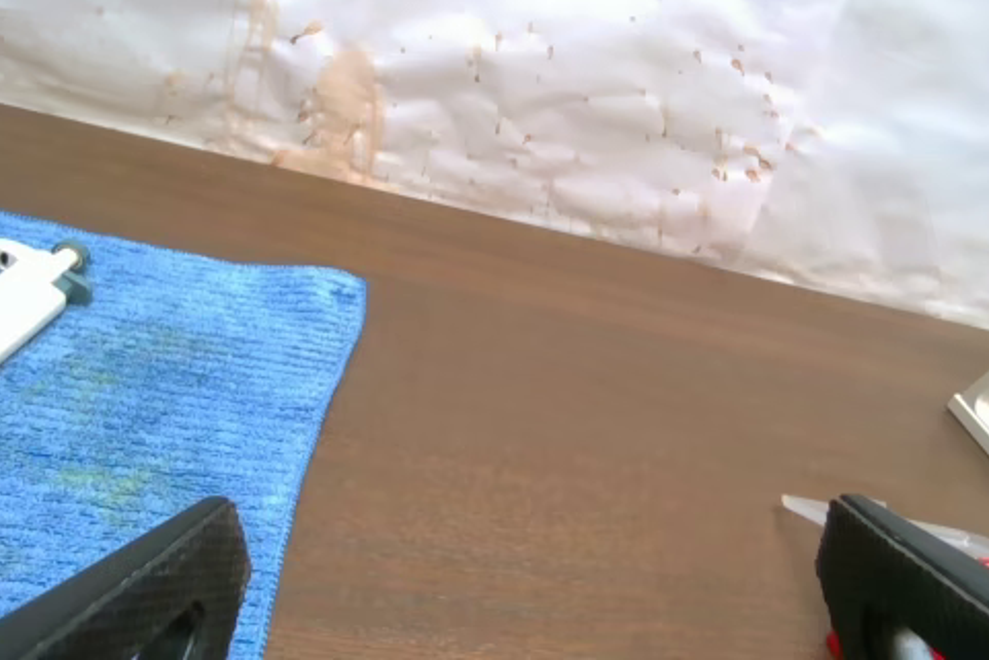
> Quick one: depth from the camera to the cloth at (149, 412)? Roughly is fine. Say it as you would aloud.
three hundred fourteen millimetres
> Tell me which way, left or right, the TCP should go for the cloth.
left
